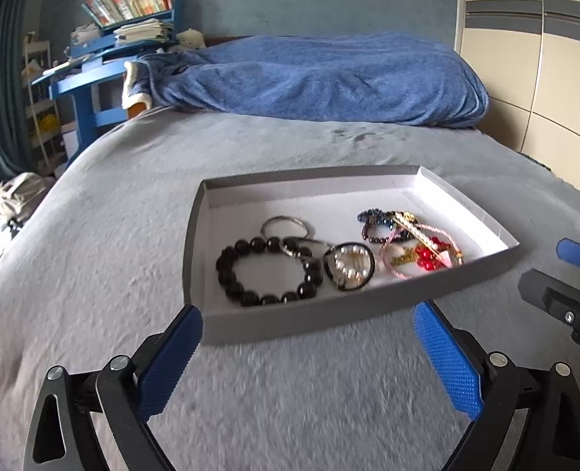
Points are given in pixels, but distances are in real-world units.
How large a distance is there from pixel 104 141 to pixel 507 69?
195.9 centimetres

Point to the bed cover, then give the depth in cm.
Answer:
(92, 248), 23.3 cm

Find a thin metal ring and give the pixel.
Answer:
(285, 226)

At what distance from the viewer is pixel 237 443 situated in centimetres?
10.9

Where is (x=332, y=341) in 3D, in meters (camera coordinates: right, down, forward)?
(0.027, 0.070, 0.166)

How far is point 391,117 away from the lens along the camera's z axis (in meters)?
0.809

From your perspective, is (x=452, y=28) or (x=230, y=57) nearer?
(x=230, y=57)

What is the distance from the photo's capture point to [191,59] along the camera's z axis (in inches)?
35.98

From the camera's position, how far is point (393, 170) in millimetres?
333

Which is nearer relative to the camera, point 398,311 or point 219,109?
point 398,311

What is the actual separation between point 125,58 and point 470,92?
1.516m

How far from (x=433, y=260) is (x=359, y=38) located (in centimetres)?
122.1

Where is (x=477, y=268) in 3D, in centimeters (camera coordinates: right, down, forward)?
(15.4, 2.9, 18.1)

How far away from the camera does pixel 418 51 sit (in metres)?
0.811

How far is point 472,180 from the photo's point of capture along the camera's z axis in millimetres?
417

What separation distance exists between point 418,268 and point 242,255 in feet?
0.518

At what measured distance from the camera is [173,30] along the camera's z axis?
1.028 metres

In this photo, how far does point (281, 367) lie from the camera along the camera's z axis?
0.495 feet

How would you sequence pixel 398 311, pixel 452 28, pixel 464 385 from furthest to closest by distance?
pixel 452 28 > pixel 398 311 > pixel 464 385
